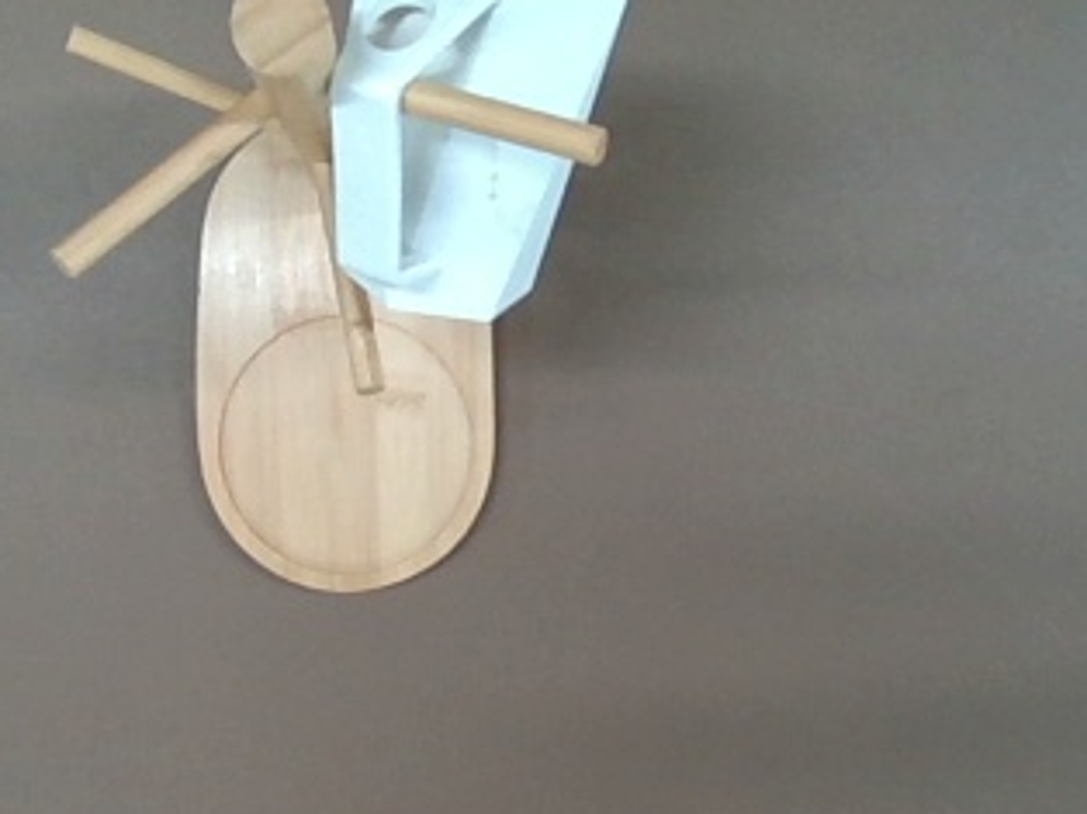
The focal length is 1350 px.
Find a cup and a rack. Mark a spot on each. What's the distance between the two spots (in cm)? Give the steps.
Cup: at (479, 164), depth ≈ 38.3 cm
Rack: at (347, 472), depth ≈ 62.7 cm
Difference in the image plane ≈ 8.2 cm
Depth difference = 62.7 − 38.3 = 24.4 cm
Total distance = √(difference in the image plane² + depth difference²) = √(8.2² + 24.4²) = 25.7 cm
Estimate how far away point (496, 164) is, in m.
0.383
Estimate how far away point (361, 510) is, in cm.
63.0
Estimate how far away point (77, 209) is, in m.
0.618
